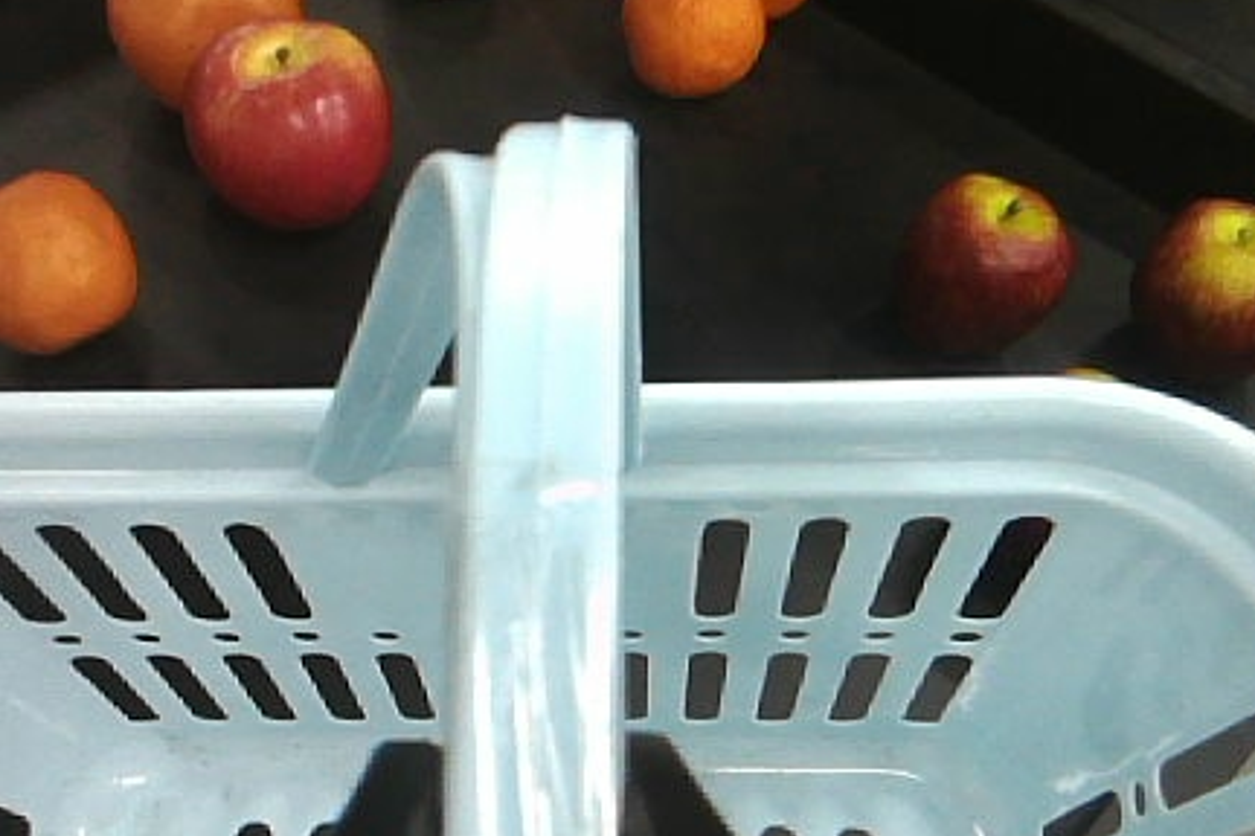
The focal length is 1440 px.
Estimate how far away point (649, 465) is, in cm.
24.2
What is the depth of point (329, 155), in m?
0.641
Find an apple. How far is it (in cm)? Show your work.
Pixel: (286, 108)
Opposite edges: (287, 21), (287, 227)
Size in pixels = 227 − 21 = 206 px
True size ≈ 9.2 cm
Depth = focal length × true size ÷ size in pixels = 1440 × 9.2 ÷ 206 = 64.3 cm
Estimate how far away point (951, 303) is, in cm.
63.0
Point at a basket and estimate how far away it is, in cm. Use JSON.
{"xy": [1061, 698], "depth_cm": 27.8}
